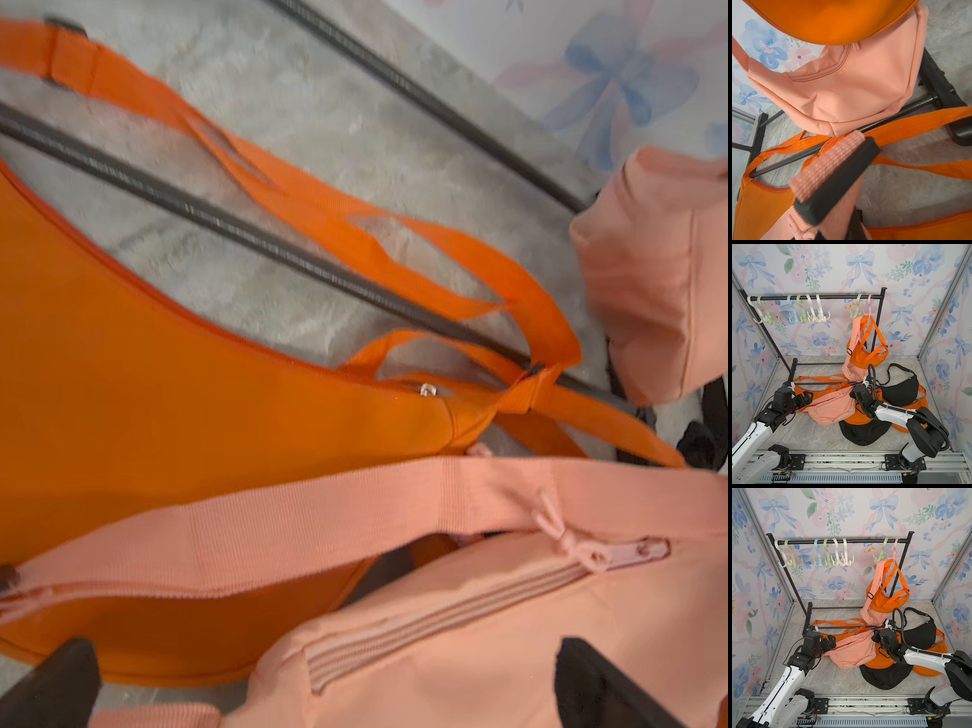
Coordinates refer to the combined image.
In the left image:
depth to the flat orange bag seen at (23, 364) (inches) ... 8
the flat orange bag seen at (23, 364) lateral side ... left
